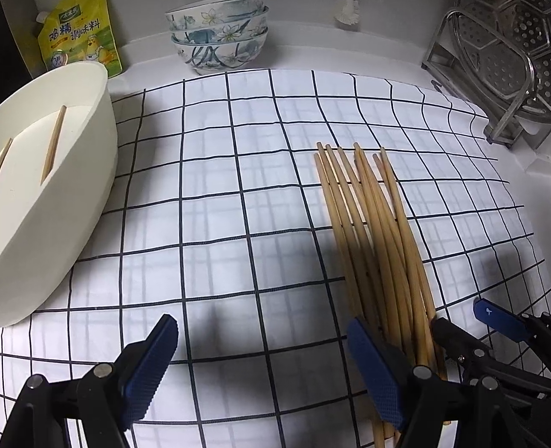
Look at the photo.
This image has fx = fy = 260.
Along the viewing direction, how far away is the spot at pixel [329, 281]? Approximately 0.169 m
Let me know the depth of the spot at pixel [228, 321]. Approximately 0.150 m
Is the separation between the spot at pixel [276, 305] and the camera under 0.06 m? No
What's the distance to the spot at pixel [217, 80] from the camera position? Approximately 0.250 m
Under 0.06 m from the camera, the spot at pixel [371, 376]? No
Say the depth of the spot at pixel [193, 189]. Approximately 0.196 m
